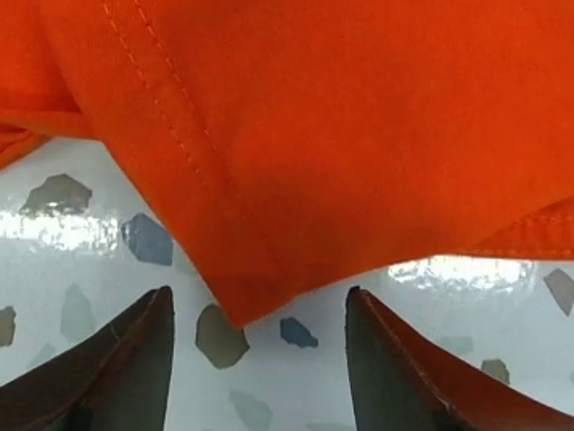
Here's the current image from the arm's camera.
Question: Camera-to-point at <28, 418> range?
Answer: 0.073 metres

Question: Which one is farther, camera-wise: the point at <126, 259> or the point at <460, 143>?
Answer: the point at <126, 259>

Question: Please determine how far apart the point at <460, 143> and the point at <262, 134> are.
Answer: 0.044 metres

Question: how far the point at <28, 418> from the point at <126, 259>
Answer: 0.092 metres

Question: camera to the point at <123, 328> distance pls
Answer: 0.114 metres

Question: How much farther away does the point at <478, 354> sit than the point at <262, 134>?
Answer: 0.032 metres

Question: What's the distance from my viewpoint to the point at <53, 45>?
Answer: 0.126 metres

